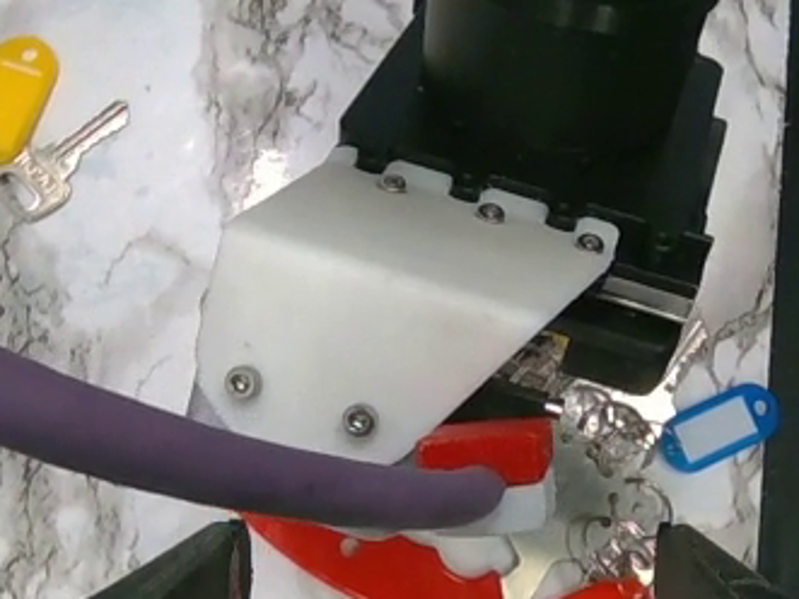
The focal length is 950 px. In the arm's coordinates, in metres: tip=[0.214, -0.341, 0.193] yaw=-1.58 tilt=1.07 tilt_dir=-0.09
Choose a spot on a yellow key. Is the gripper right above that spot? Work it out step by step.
Yellow key: pixel (18, 78)
Spot straight below the gripper: (399, 581)
Gap right in the picture ≈ -0.134 m
Gap up in the picture ≈ 0.169 m
Picture right, in the arm's axes = (cos(yaw), sin(yaw)) = (cos(-1.58), sin(-1.58)) = (-0.009, -1.000)
Picture up, in the arm's axes = (-sin(yaw), cos(yaw)) = (1.000, -0.009)
Move = gap right * picture right + gap up * picture up = -0.134 * (-0.009, -1.000) + 0.169 * (1.000, -0.009) = (0.170, 0.132) m
New position = tip + move = (0.214, -0.341) + (0.170, 0.132) = (0.384, -0.209) m
Length of the move = sqrt(0.170^2 + 0.132^2) = 0.215 m
Lined up (within 0.02 m)? 0.215 >= 0.02, so no
